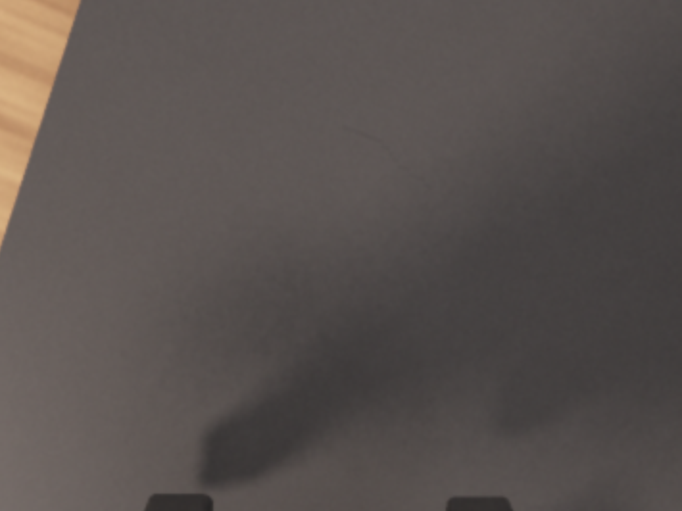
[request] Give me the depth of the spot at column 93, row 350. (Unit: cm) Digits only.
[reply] 11.8
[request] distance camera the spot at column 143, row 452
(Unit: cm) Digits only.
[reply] 12.1
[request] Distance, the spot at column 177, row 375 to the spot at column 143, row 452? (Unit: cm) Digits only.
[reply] 1.3
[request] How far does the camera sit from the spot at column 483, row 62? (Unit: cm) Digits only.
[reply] 13.0
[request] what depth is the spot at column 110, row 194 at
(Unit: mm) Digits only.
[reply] 117
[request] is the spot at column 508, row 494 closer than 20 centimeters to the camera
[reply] Yep
